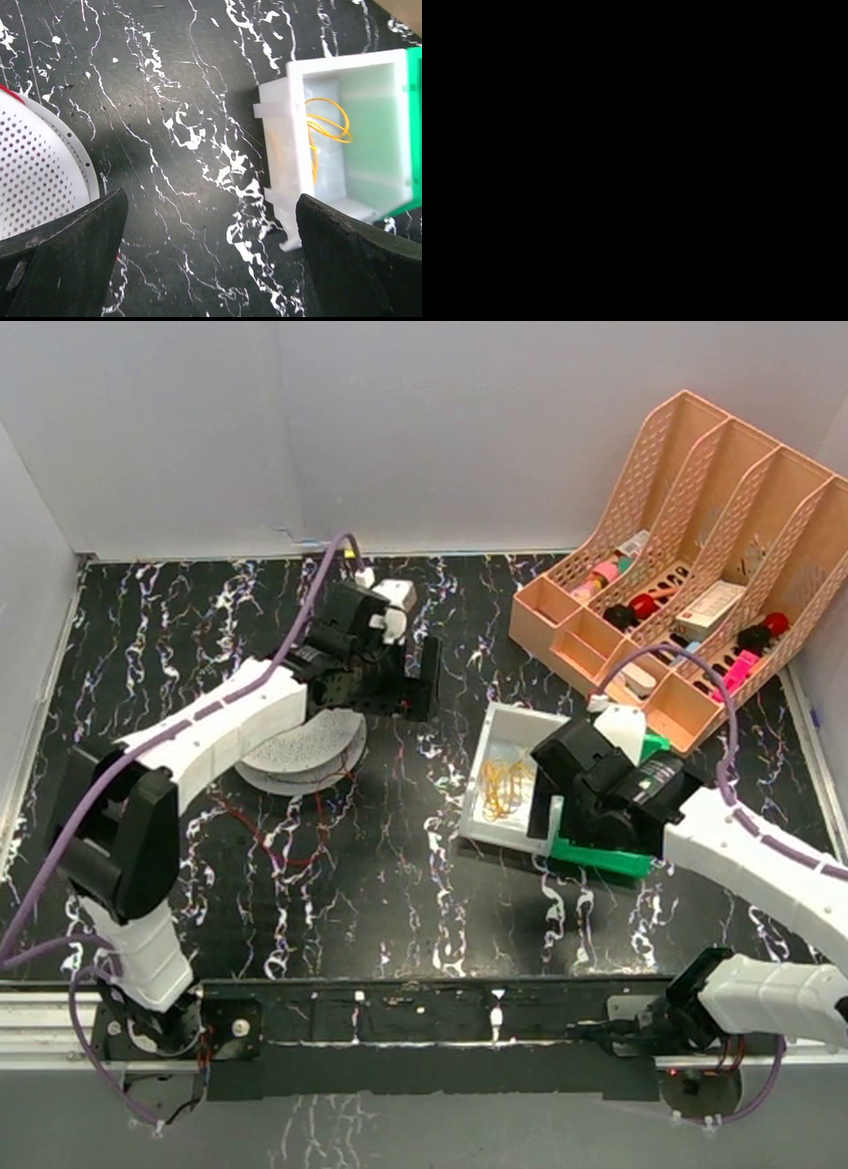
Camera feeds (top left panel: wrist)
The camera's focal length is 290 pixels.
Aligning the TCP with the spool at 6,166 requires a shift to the left.
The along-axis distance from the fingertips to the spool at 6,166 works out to 0.032 metres.
